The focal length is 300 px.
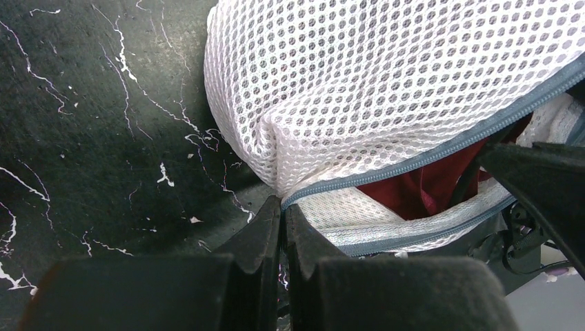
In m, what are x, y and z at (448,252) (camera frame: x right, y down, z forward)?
(0.158, 0.083, 0.291)

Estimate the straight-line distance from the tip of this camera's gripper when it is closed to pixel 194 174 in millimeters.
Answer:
71

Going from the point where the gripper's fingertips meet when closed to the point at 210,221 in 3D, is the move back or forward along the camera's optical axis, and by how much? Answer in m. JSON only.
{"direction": "forward", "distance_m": 0.050}

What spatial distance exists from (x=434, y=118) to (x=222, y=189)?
13.7 cm

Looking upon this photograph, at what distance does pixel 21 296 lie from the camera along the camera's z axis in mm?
170

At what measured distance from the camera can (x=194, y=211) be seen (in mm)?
195

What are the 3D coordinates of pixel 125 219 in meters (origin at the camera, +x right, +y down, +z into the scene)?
(-0.099, 0.031, 0.181)

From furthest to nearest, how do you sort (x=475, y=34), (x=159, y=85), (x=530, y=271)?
1. (x=530, y=271)
2. (x=159, y=85)
3. (x=475, y=34)

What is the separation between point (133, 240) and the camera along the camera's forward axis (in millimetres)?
185

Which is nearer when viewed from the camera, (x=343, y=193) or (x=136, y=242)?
(x=343, y=193)

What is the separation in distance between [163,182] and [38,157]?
0.07m

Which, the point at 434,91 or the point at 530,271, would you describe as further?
the point at 530,271

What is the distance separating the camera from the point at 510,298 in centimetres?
33.8

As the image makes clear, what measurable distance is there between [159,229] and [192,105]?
0.08 meters

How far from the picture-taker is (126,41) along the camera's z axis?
163 millimetres

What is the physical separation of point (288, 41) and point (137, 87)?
0.341 ft

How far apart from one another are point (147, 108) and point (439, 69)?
5.97 inches

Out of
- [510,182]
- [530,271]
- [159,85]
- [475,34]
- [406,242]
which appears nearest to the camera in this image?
[475,34]

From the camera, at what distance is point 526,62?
9.7cm

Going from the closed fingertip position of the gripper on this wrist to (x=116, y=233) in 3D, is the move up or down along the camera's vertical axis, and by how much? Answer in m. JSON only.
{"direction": "down", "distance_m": 0.022}

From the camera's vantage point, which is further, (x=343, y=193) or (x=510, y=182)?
(x=343, y=193)

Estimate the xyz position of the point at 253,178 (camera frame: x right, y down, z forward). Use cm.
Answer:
(-2.3, 0.7, 20.3)

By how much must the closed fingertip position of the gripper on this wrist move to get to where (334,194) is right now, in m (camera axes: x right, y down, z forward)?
(0.027, -0.005, 0.003)

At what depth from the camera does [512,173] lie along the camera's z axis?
11.8cm

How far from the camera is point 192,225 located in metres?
0.20

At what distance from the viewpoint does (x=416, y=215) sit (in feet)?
0.57

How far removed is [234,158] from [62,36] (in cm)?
11.2
